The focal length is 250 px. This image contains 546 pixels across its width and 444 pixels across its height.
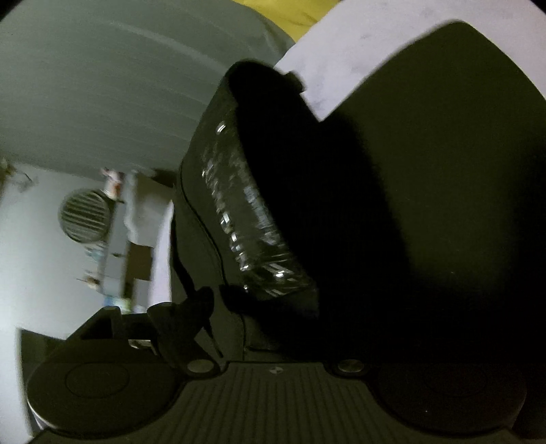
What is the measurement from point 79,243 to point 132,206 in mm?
883

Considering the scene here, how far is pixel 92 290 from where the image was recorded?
5.443 ft

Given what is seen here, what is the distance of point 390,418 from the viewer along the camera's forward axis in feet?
0.126

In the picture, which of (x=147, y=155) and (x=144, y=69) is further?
(x=147, y=155)

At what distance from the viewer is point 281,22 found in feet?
2.171

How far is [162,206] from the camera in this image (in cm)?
151.6

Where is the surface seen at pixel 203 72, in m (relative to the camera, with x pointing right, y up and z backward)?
(-0.330, 0.710, -0.916)

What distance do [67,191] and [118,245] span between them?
843mm

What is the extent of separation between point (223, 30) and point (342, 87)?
85.4 cm

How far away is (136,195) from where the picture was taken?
135.5 centimetres

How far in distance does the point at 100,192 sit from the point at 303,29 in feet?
6.511

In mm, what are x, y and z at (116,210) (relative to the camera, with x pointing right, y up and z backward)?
(-1168, 172, -1555)

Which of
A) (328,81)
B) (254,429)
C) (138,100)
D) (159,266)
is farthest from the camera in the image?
(138,100)

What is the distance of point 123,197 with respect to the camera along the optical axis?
1.610 m

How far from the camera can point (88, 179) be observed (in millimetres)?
1704

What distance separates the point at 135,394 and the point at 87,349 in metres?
0.026

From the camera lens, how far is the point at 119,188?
1.713 meters

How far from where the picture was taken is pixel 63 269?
5.064 ft

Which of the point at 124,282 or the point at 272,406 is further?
the point at 124,282

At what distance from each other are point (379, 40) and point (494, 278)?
208 mm

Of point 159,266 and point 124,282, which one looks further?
point 124,282

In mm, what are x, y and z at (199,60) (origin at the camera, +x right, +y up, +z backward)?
(-334, 732, -848)

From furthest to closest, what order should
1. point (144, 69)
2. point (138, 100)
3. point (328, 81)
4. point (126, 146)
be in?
point (126, 146), point (138, 100), point (144, 69), point (328, 81)
